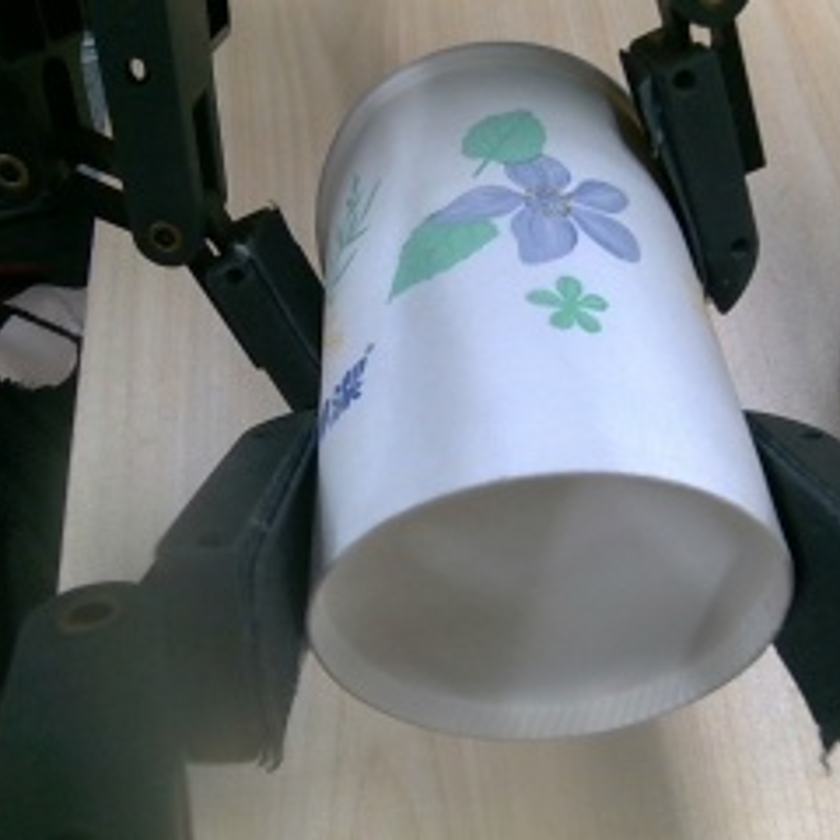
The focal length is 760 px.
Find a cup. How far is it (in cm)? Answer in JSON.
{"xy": [551, 593], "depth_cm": 7.1}
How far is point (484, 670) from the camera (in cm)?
7.9
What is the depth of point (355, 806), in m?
0.144
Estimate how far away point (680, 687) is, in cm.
8.2
